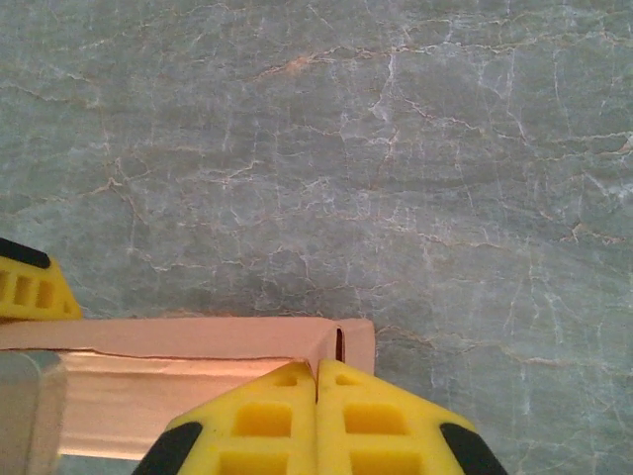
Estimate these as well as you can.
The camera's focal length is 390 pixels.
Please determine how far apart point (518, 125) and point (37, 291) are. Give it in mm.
250 millimeters

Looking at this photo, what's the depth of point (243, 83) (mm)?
261 millimeters

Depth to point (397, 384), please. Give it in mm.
202 millimeters

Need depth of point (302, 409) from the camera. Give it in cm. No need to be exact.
7 centimeters

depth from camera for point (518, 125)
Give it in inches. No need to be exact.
8 inches

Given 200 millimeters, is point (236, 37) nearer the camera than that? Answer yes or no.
no

